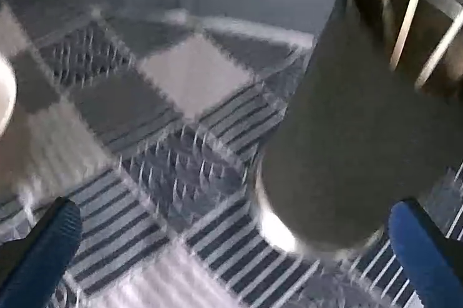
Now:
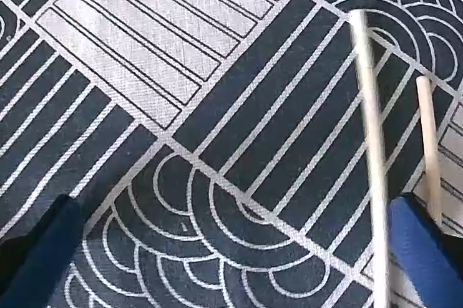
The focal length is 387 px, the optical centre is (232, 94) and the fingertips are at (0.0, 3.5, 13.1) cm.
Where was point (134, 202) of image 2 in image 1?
out of view
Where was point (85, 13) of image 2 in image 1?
out of view
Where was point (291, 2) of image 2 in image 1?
out of view
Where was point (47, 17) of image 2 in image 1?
[99, 305]
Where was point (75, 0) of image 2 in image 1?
[120, 298]
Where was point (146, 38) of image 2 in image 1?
out of view
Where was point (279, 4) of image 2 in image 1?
out of view
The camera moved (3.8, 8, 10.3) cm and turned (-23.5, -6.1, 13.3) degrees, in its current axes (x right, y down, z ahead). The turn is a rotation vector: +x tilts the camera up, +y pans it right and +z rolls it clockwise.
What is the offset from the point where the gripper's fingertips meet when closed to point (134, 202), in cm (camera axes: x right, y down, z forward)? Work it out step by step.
Match in image 1: out of view, so can't triangulate
Estimated depth ≈ 11.6 cm
Right of the camera ≈ -3.1 cm
Down from the camera ≈ 3.4 cm
From the fingertips = (right, down, depth) - fingertips = (-3.1, 3.4, 11.6) - (0.0, 3.5, 13.1) = (-3.1, -0.1, -1.5) cm
Between the fingers? maybe
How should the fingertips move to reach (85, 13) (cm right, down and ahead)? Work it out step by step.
Match in image 1: out of view, so can't triangulate
Estimated depth ≈ 14.0 cm
Right of the camera ≈ -5.7 cm
Down from the camera ≈ -3.2 cm
From the fingertips = (right, down, depth) - fingertips = (-5.7, -3.2, 14.0) - (0.0, 3.5, 13.1) = (-5.7, -6.7, 0.9) cm
Between the fingers? no
